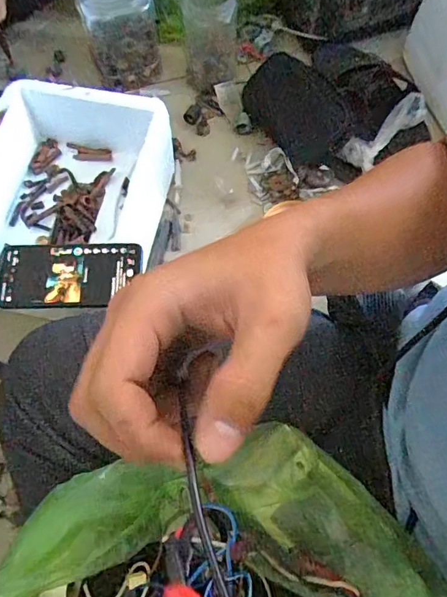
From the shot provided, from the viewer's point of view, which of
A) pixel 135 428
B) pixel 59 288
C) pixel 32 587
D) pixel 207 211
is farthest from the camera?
pixel 207 211

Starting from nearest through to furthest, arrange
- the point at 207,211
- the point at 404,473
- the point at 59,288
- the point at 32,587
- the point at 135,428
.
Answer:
the point at 135,428
the point at 32,587
the point at 404,473
the point at 59,288
the point at 207,211

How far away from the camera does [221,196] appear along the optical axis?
2.354 ft

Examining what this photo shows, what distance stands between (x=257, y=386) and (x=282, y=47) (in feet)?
2.476

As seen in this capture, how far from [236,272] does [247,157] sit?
580 mm

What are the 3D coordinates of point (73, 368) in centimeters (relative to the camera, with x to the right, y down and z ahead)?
(-13.8, 6.4, 42.1)

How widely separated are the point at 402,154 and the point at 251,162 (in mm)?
406

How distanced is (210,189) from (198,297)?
0.550m

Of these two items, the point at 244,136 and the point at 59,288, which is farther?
the point at 244,136

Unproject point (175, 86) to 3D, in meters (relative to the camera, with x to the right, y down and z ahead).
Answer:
(-0.086, -0.374, 0.797)

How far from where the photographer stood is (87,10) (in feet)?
2.256

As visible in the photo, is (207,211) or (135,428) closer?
(135,428)

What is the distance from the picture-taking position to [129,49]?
750 millimetres

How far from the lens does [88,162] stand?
69.9cm

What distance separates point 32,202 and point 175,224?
0.218 meters

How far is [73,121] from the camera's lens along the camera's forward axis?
658mm

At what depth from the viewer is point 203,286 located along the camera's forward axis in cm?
19.8

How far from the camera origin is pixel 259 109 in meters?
0.768

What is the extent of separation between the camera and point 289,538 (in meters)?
0.350

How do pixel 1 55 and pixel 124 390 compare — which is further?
pixel 1 55

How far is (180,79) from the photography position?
80.2cm

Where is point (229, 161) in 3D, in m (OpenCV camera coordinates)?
(0.009, -0.222, 0.740)

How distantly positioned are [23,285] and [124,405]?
14.97 inches
